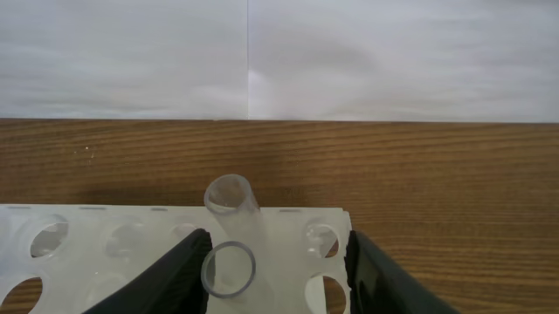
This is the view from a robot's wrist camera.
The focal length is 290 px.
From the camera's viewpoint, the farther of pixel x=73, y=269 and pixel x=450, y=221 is pixel x=450, y=221.
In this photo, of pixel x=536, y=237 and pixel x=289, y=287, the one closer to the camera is pixel x=289, y=287.
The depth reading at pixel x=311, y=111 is 0.29 m.
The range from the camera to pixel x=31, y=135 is 0.27 m.
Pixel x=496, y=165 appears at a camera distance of 0.29 m.
